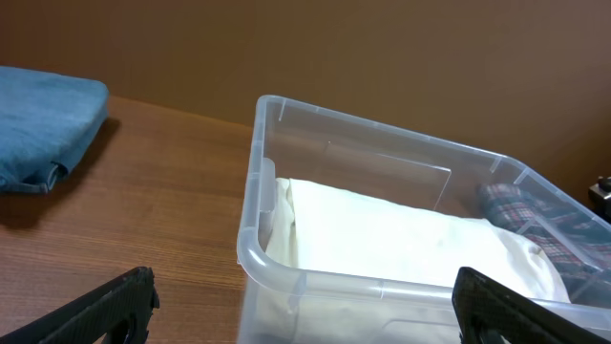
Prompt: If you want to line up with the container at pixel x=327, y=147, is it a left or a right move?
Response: right

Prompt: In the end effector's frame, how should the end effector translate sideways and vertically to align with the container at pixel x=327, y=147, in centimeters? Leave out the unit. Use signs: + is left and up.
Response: (-2.6, -7.7)

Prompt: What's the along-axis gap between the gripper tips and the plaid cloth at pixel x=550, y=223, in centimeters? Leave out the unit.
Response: 24.6

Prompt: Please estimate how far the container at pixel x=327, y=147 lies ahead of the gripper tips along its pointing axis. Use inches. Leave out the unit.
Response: 12.1

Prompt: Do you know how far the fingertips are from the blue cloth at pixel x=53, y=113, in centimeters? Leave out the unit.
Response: 42.0

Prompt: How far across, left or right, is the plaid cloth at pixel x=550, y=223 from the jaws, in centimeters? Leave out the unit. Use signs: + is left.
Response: -30.3

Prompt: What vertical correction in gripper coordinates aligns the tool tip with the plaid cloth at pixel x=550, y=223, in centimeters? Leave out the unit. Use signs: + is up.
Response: -15.2

